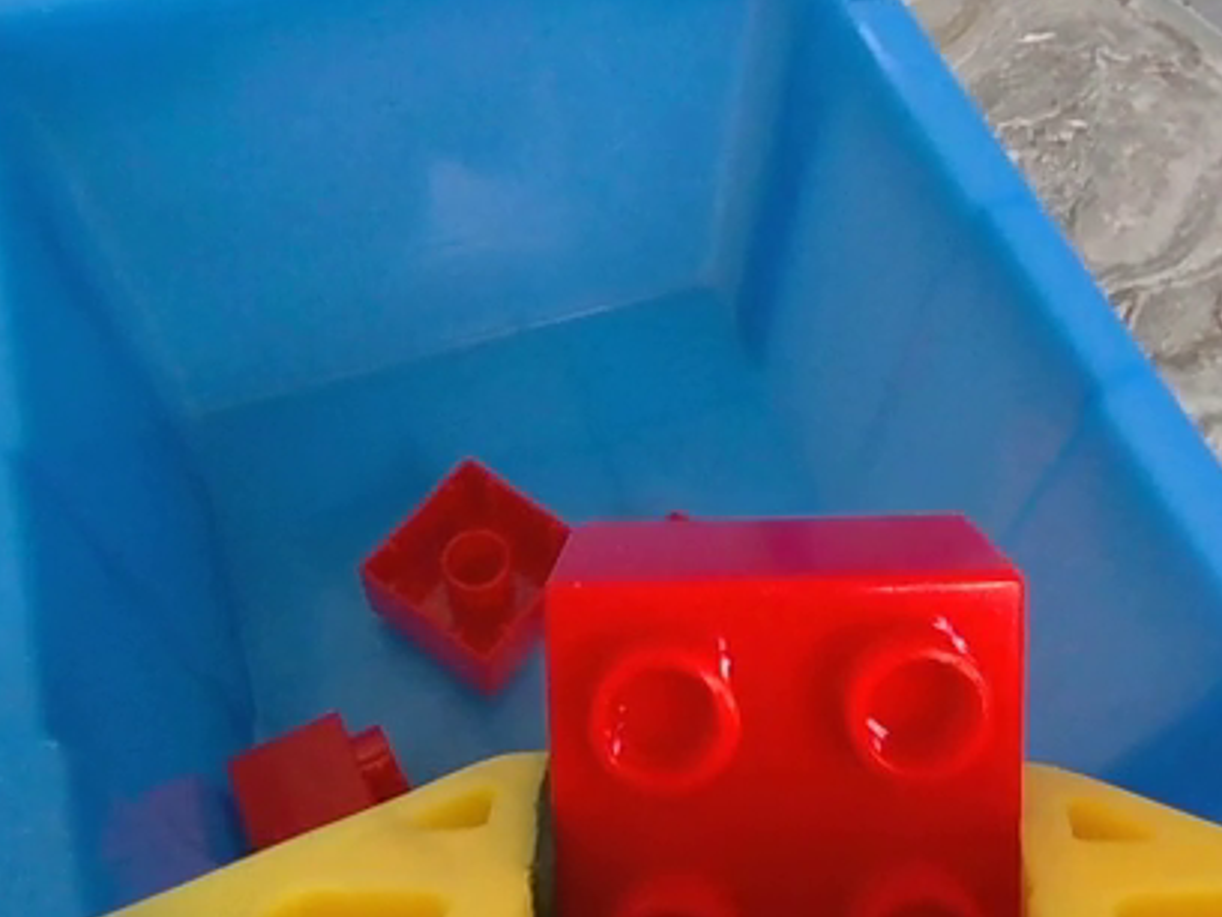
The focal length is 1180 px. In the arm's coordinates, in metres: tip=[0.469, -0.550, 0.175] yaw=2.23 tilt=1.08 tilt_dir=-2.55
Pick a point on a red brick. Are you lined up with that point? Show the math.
Red brick: at (786, 822)
Where the gripper would land if it went straight down: (779, 833)
Gap right in the image ~ -0.002 m
Gap up in the image ~ -0.005 m
Image right, in the arm's axes = (cos(yaw), sin(yaw)) = (cos(2.23), sin(2.23)) = (-0.612, 0.790)
Image up, in the arm's axes = (-sin(yaw), cos(yaw)) = (-0.790, -0.612)
Move = gap right * image right + gap up * image up = -0.002 * (-0.612, 0.790) + (-0.005) * (-0.790, -0.612) = (0.005, 0.001) m
New position = tip + move = (0.469, -0.550) + (0.005, 0.001) = (0.474, -0.549) m
Length of the move = sqrt(0.005**2 + 0.001**2) = 0.005 m
Lined up (within 0.02 m)? 0.005 < 0.02, so yes
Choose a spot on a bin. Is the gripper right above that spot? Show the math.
Bin: at (387, 181)
Where the gripper would land if it went straight down: (779, 833)
Gap right in the image ~ -0.067 m
Gap up in the image ~ 0.140 m
Image right, in the arm's axes = (cos(yaw), sin(yaw)) = (cos(2.23), sin(2.23)) = (-0.612, 0.790)
Image up, in the arm's axes = (-sin(yaw), cos(yaw)) = (-0.790, -0.612)
Move = gap right * image right + gap up * image up = -0.067 * (-0.612, 0.790) + 0.140 * (-0.790, -0.612) = (-0.070, -0.139) m
New position = tip + move = (0.469, -0.550) + (-0.070, -0.139) = (0.399, -0.689) m
Length of the move = sqrt((-0.070)**2 + (-0.139)**2) = 0.156 m
Lined up (within 0.02 m)? 0.156 >= 0.02, so no
